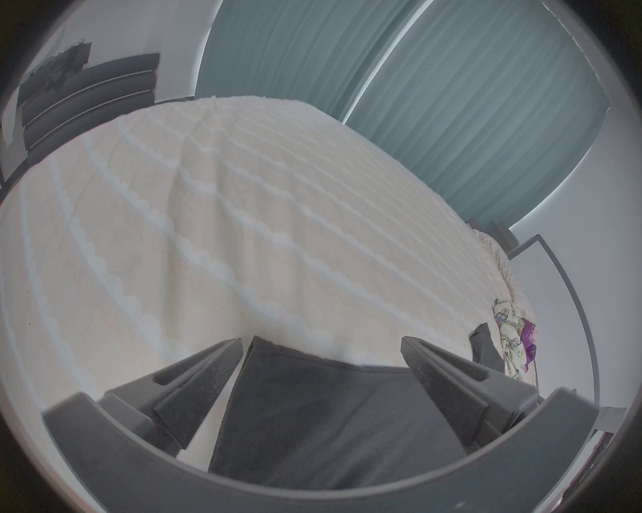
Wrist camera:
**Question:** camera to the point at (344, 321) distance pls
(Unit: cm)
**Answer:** The depth is 18.0 cm.

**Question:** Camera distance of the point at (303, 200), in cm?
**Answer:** It's 26.1 cm away.

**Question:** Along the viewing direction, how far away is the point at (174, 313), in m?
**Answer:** It's roughly 0.108 m from the lens.

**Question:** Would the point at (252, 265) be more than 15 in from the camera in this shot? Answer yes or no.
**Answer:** no

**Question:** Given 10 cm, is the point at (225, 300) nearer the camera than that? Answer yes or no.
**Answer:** no

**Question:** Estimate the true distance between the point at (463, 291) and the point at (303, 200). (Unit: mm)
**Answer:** Around 455 mm, point to point.

